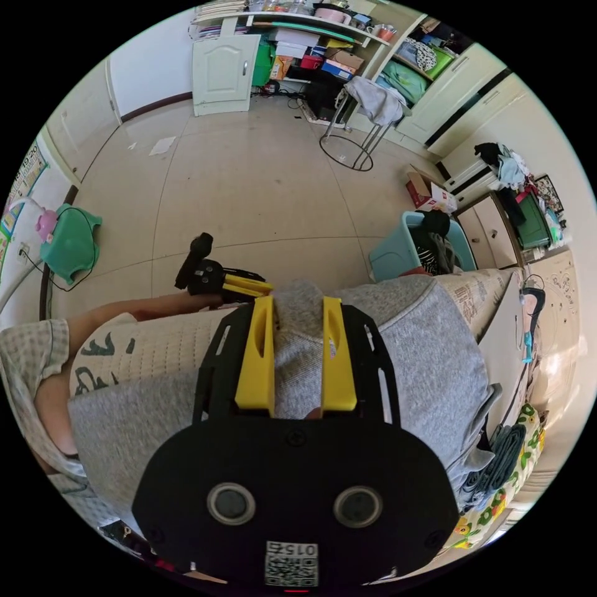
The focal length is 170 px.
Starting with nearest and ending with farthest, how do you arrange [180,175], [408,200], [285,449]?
[285,449] < [180,175] < [408,200]

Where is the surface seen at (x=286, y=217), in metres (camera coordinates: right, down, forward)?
(-0.050, -0.418, 0.830)

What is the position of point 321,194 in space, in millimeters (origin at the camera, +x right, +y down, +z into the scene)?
(144, -607, 903)

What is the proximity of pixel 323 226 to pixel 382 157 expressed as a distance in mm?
1139

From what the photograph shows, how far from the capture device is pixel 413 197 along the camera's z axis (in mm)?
1102

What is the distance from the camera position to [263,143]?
877 mm

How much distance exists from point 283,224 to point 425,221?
2.384ft

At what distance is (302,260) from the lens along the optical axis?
81.6cm

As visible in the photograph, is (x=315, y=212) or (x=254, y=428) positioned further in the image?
(x=315, y=212)

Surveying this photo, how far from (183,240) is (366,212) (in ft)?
3.409

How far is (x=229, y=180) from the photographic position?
0.785 meters

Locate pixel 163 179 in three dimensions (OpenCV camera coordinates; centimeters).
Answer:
(-77.1, -69.9, 69.1)

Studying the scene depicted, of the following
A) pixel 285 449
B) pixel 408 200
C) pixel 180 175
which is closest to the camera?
pixel 285 449

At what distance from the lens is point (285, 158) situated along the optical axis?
0.891 meters

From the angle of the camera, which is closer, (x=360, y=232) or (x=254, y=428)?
(x=254, y=428)

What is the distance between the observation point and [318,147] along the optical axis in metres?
0.978

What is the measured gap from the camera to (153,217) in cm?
65.3

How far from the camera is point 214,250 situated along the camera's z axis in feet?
2.358

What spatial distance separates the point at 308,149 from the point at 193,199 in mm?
838

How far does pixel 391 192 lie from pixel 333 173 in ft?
1.633

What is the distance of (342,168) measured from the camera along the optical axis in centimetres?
98.6

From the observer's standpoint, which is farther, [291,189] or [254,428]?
[291,189]

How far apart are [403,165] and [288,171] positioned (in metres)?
1.292
